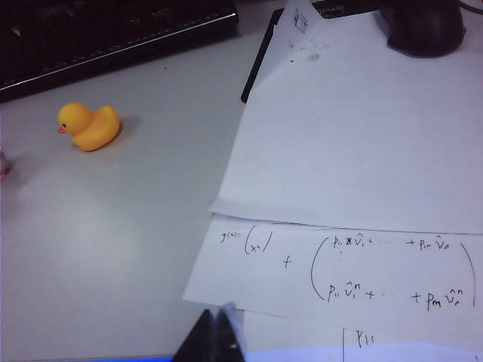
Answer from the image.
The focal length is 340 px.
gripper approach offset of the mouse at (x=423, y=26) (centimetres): 28
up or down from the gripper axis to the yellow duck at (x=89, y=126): down
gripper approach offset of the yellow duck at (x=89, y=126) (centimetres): 24
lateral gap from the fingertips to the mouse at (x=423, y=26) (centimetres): right by 16
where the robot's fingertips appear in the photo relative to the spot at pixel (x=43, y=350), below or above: above
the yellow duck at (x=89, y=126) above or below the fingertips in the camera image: above
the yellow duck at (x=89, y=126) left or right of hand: left
